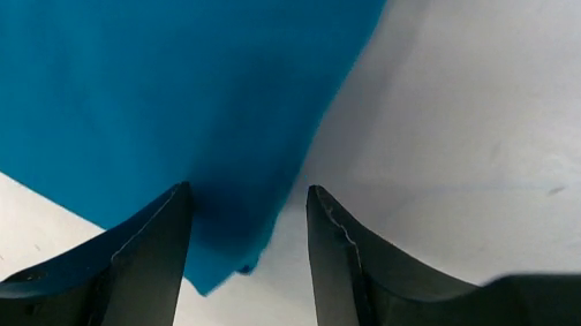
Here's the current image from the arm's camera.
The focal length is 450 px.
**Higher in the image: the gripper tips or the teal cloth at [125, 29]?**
the teal cloth at [125, 29]

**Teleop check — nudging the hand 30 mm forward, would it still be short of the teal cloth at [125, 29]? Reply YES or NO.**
YES

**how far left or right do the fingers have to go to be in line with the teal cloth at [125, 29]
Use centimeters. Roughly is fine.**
4 to the left

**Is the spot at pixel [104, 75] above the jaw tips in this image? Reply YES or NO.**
YES

